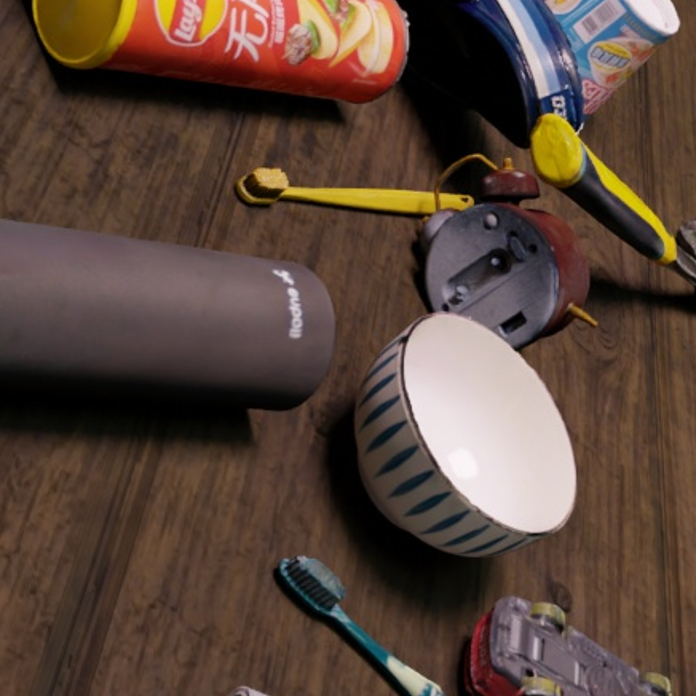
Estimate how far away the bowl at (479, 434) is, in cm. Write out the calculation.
Endpoints: (460, 315), (460, 556)
Actual span: about 11.5 cm
Span in the image = 556 - 315 = 241 px
Focal length: about 1460 px
Distance = focal length * actual span / span in the image = 1460 * 11.5 / 241 = 69.7 cm
